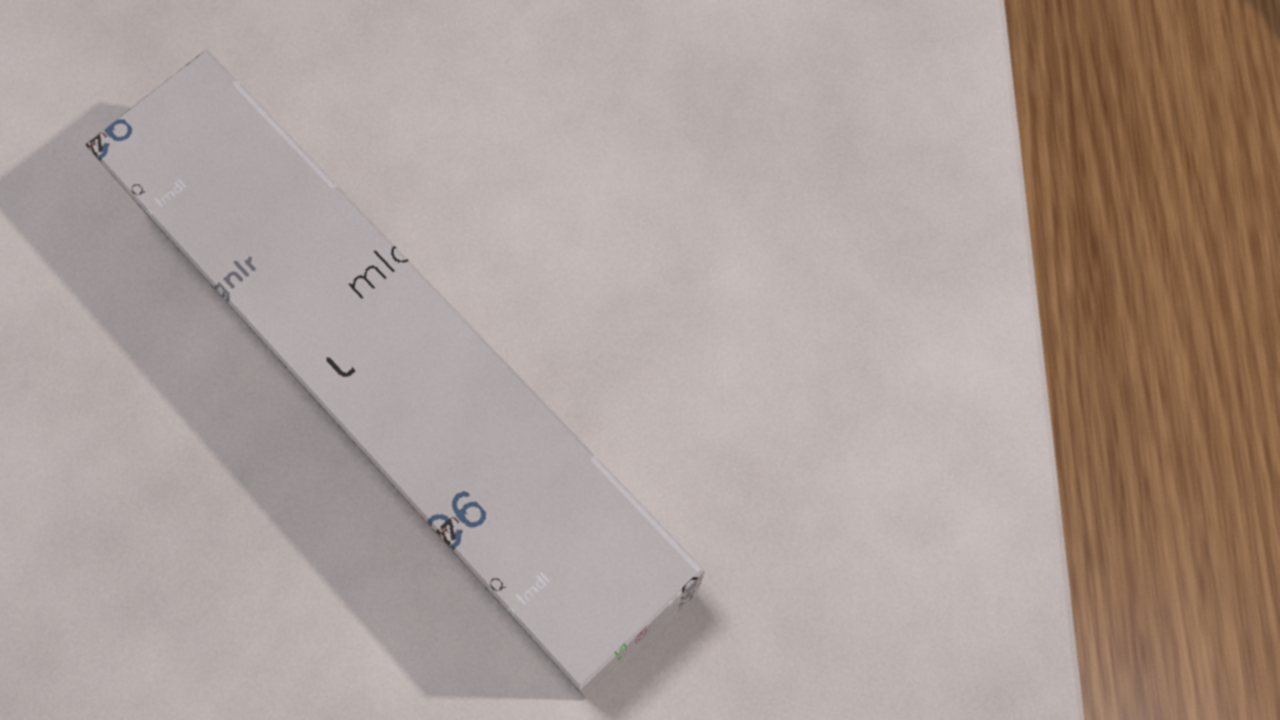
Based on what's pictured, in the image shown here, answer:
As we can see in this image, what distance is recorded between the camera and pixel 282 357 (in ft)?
1.11

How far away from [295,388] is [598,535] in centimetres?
10.7

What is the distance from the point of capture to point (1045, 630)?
14.34 inches

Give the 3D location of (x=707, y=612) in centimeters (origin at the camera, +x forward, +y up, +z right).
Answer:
(36.6, -6.6, 1.8)

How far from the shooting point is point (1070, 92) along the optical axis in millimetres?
1401

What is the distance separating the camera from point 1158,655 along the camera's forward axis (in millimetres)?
1244

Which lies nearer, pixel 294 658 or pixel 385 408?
pixel 385 408

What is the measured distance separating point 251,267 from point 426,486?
71 millimetres

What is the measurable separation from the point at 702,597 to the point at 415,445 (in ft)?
0.29

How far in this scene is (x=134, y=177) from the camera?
351 mm

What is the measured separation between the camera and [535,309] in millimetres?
389

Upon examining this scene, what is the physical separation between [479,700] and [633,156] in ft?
0.52

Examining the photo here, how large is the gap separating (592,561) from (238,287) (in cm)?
11.0

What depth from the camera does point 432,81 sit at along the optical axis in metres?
0.41

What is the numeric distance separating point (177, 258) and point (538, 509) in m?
0.14

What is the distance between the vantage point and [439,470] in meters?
0.33

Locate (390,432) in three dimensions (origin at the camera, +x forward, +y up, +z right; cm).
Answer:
(33.3, -1.7, -5.9)

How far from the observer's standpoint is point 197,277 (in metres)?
0.39

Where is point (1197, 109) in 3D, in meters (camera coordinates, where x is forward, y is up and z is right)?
(1.396, 0.250, 0.556)
